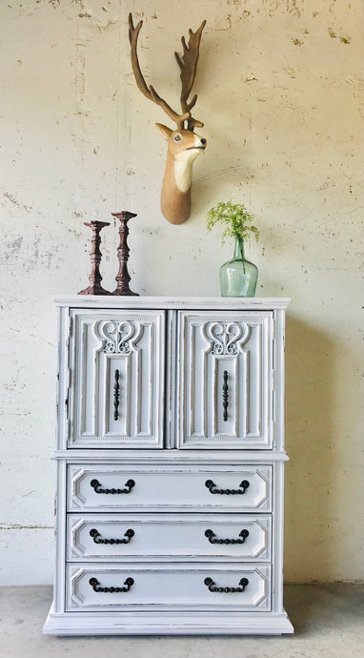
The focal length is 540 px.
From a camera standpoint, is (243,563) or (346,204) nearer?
(243,563)

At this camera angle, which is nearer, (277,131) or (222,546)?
(222,546)

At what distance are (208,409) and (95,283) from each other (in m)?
0.77

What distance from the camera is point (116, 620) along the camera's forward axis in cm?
231

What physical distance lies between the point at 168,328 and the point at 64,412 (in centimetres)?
57

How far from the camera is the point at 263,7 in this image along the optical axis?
114 inches

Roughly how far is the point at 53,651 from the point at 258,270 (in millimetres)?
1983

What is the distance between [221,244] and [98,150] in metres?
0.82

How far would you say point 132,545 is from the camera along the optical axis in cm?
234

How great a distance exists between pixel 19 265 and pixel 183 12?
1.59 meters

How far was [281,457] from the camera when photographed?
235cm

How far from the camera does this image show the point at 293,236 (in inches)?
114

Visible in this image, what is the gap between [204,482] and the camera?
2.36 m

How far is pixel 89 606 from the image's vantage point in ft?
7.61

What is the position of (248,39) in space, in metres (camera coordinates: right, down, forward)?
(0.35, -1.54, 2.90)

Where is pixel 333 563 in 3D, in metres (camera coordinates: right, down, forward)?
(0.80, 1.23, 2.87)

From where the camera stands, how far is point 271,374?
2377 mm

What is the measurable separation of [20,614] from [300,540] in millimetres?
1426

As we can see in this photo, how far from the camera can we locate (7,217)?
2.83 meters

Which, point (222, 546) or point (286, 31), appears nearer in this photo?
point (222, 546)

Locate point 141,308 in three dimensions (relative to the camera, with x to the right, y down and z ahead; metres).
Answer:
(-0.18, -0.09, 2.35)
